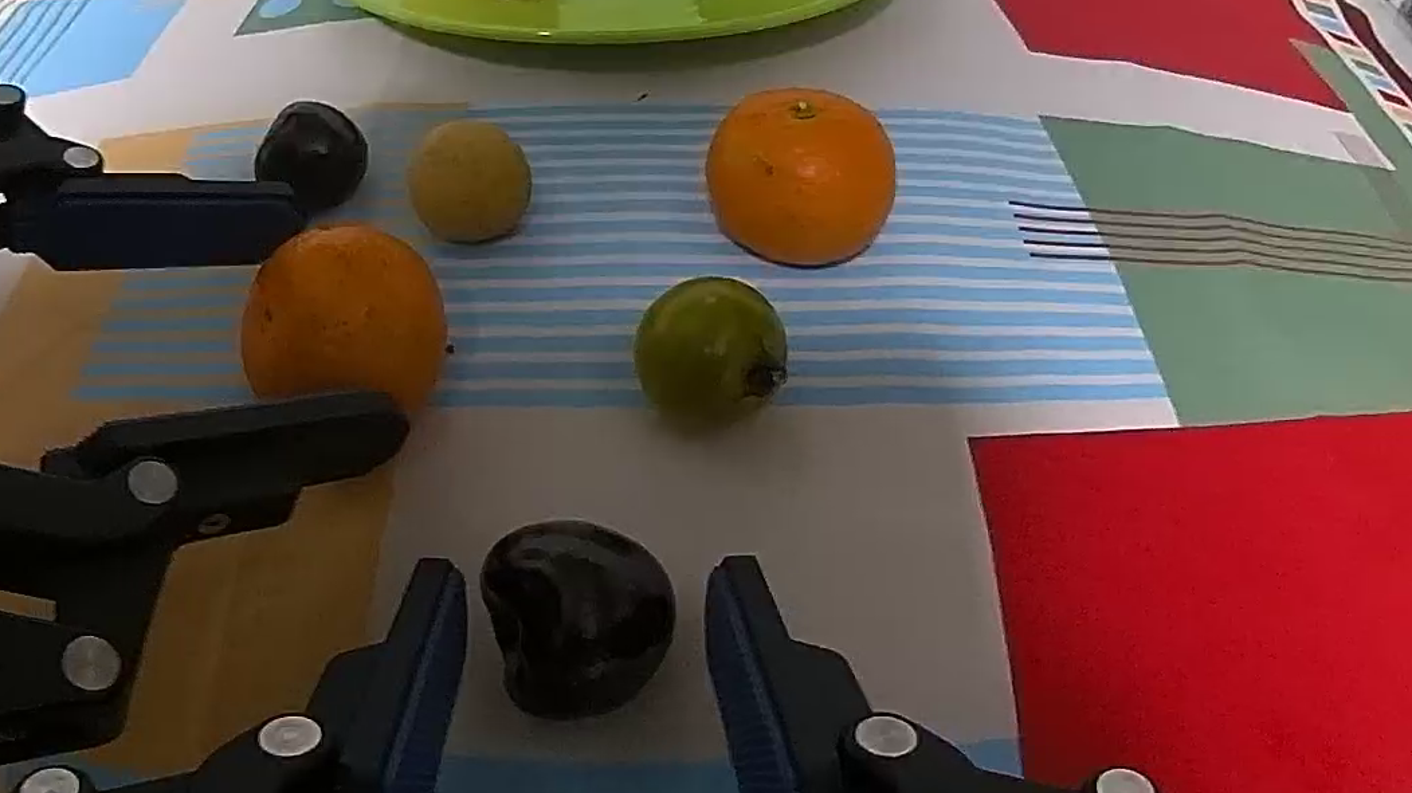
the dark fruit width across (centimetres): 3
